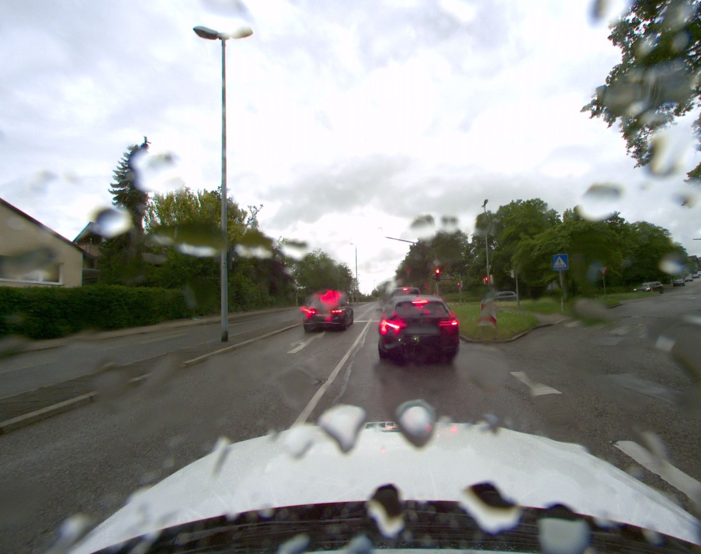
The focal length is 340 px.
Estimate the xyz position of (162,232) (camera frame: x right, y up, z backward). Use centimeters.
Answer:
(-1473, 344, -2957)

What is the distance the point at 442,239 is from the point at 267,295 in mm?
34032

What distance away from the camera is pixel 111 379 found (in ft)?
21.4

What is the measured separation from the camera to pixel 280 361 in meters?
8.26

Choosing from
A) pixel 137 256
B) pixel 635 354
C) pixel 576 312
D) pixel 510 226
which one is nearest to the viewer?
pixel 635 354

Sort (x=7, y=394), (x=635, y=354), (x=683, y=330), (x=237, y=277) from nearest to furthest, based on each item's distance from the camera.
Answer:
(x=7, y=394) → (x=635, y=354) → (x=683, y=330) → (x=237, y=277)

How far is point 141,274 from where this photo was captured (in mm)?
28240

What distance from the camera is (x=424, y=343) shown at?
7.17 meters

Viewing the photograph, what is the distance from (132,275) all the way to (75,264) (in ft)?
10.8

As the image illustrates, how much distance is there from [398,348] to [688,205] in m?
29.6

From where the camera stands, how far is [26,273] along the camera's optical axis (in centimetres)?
2864

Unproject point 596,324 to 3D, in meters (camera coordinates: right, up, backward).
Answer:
(9.84, -1.85, -12.49)

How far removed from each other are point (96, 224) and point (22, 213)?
1823 cm

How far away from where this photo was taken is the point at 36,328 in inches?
608

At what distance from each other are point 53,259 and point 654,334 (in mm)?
33066

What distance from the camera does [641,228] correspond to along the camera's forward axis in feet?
179

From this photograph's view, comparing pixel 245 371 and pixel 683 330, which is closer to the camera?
pixel 245 371

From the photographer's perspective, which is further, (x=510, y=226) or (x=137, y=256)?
(x=510, y=226)

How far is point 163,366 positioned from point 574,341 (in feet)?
33.8

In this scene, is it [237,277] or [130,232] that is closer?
[130,232]

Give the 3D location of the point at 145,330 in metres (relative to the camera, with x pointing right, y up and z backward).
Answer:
(-10.41, -2.77, -18.99)

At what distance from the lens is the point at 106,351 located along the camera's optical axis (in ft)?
37.3

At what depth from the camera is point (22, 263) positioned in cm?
2426
